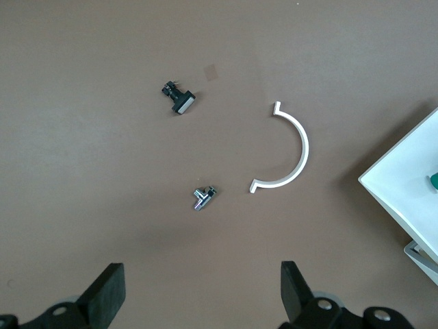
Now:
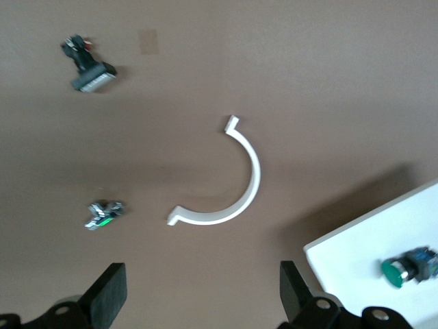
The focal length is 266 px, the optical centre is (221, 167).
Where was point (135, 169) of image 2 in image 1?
[219, 158]
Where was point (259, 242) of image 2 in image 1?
[324, 195]
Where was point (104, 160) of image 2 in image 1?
[197, 157]
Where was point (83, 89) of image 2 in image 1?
[178, 111]
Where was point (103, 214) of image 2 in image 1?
[204, 196]
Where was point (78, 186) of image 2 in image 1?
[184, 181]
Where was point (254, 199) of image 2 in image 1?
[309, 159]
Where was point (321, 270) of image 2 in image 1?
[379, 195]
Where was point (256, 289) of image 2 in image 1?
[335, 238]
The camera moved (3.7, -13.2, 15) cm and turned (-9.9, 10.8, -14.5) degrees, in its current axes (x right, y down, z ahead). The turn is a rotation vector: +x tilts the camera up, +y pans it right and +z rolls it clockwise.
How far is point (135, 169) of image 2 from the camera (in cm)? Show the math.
Match in image 1: (219, 158)
Lens distortion: small
With the camera's turn undone = (219, 158) rotated by (9.9, -10.8, 14.5) degrees = (176, 104)
Parallax in y = 104 - 169 = -65 px
Pixels from centre = 104 - 167 = -63 px
Depth = (focal length * move down - pixels from centre * move ahead) / parallax = (266 * (-13.2) - (-63) * 15) / (-65) = (-3511.2 - (-945)) / (-65) = -2566.2 / (-65) = 39.5 cm
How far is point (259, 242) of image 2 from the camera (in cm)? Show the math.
Match in image 1: (324, 195)
Lens distortion: small
With the camera's turn undone = (324, 195) rotated by (9.9, -10.8, 14.5) degrees = (265, 166)
Parallax in y = 166 - 242 = -76 px
Pixels from centre = 166 - 167 = -1 px
Depth = (focal length * move down - pixels from centre * move ahead) / parallax = (266 * (-13.2) - (-1) * 15) / (-76) = (-3511.2 - (-15)) / (-76) = -3496.2 / (-76) = 46.0 cm
